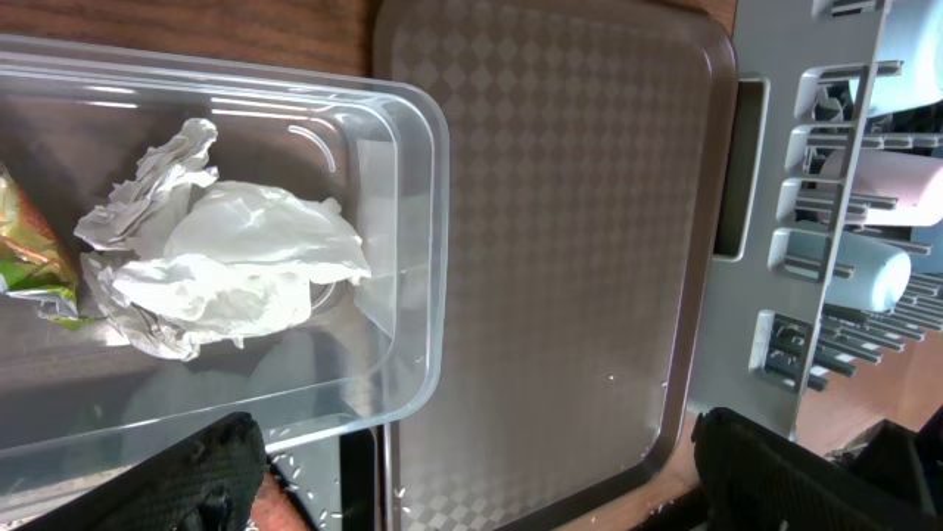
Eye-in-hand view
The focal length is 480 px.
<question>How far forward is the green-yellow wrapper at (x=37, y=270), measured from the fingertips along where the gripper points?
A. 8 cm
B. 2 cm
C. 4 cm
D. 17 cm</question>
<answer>A.</answer>
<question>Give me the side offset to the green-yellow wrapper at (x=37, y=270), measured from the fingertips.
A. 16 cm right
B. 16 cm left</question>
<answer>B.</answer>
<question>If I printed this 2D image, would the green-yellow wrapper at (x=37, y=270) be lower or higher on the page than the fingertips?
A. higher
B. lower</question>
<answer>A.</answer>
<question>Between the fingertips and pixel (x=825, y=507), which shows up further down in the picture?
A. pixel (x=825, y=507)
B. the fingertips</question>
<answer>A.</answer>
